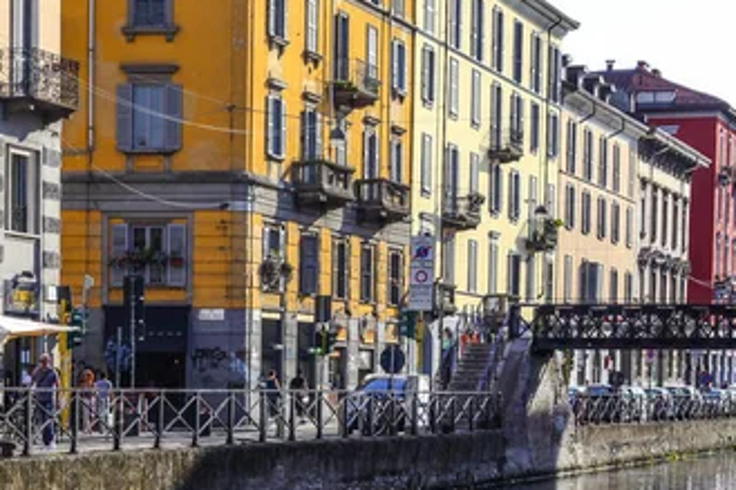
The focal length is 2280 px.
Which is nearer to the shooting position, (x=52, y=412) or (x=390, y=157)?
(x=52, y=412)

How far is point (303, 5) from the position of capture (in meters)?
63.5

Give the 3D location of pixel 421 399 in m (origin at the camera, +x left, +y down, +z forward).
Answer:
(-1.17, 3.38, 50.14)

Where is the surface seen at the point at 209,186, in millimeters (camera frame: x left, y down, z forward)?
(4115, -1508, 59106)

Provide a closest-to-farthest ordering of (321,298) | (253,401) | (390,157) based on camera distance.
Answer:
1. (253,401)
2. (321,298)
3. (390,157)

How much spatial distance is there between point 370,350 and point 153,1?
15050mm

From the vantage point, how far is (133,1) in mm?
59014

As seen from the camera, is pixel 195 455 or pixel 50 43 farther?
pixel 50 43

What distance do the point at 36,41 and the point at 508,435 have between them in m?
15.5

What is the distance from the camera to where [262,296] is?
197 feet

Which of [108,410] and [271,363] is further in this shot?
[271,363]

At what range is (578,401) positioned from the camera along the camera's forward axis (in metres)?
63.0

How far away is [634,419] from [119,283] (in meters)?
18.1

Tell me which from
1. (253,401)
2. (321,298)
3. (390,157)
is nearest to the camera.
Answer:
(253,401)

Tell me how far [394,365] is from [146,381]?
29.3ft

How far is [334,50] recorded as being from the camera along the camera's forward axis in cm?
6648

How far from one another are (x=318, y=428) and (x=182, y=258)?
18019 millimetres

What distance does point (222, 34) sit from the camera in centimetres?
5929

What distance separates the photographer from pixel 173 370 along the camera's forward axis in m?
59.3

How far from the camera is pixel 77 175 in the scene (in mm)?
58560

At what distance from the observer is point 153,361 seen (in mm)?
59213

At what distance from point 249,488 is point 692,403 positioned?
42.2m

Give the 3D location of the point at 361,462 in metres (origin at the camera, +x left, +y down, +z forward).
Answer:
(0.13, 4.05, 42.67)
